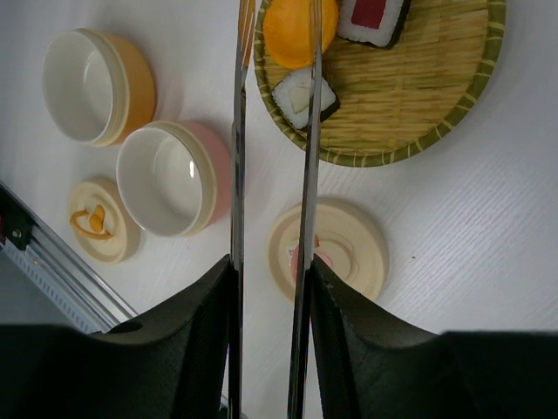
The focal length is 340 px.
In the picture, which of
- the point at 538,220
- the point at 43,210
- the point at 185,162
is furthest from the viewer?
the point at 43,210

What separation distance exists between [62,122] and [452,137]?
38.9 cm

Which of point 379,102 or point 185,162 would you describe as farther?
point 185,162

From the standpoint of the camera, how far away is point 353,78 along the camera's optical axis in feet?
0.881

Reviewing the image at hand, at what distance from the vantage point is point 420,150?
24.7 centimetres

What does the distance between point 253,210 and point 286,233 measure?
1.84 inches

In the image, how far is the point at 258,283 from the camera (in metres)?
0.374

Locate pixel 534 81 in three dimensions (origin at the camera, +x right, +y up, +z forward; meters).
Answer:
(0.171, 0.087, 0.226)

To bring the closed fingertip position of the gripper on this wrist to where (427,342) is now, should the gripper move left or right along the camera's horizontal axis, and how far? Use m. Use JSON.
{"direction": "right", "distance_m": 0.021}

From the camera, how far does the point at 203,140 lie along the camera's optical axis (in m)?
0.314

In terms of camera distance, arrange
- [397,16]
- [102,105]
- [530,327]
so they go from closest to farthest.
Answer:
1. [397,16]
2. [530,327]
3. [102,105]

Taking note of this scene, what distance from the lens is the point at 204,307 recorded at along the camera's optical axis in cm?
8.7

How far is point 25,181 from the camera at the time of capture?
52.1 centimetres

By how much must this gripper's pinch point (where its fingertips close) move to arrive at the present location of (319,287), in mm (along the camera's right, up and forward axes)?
(16, -3, -44)

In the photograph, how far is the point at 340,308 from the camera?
86mm

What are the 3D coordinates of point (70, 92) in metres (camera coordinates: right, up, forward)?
(-0.236, 0.136, 0.382)

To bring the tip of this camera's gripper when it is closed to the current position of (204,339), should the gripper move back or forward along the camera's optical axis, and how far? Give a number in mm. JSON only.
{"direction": "back", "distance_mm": 72}

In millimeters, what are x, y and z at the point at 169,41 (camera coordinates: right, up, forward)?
(-110, 172, 342)

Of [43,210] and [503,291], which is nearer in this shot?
[503,291]

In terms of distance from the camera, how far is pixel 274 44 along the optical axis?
0.263 m

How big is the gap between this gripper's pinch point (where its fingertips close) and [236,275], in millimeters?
22

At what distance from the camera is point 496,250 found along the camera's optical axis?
0.862 feet

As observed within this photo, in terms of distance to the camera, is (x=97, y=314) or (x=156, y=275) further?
(x=97, y=314)

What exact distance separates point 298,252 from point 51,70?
0.324 metres

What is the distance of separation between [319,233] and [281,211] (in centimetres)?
4.8

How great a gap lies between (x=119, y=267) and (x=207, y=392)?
17.62 inches

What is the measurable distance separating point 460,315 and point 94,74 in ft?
1.468
